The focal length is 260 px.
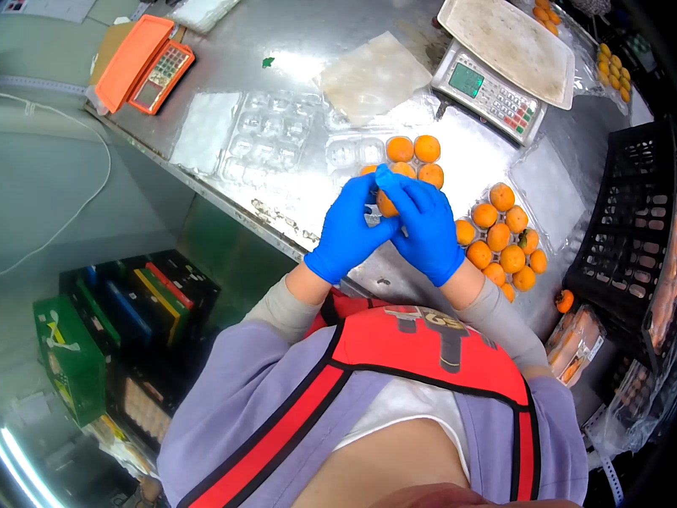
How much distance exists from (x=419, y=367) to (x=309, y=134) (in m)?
0.44

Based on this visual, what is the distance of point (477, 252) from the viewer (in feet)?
1.41

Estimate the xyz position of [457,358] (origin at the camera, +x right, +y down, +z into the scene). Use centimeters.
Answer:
(12.2, 10.4, 22.9)

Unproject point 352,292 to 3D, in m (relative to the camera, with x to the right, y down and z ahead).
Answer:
(0.027, 0.073, 0.493)

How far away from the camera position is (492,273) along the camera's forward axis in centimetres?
42.4

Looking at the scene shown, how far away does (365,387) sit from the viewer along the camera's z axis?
20.2 cm

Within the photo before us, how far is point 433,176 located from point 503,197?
14.5 centimetres

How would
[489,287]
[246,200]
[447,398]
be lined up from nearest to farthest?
[447,398]
[489,287]
[246,200]

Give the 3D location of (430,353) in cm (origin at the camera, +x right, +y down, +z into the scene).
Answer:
(9.1, 9.6, 23.1)

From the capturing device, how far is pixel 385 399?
201mm

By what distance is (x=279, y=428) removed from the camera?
16.2 cm

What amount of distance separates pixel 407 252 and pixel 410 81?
0.34 m

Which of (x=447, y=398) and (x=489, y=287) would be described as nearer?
(x=447, y=398)

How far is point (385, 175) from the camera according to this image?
0.964ft

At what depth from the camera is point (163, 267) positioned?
1213 mm

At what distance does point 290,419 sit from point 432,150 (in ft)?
1.46

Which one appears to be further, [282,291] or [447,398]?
[282,291]

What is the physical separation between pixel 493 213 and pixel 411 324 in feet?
0.96

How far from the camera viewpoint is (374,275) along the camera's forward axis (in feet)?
1.66

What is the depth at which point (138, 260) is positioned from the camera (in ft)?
3.68

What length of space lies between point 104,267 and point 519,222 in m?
1.57

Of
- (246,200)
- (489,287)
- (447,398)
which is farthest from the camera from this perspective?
(246,200)
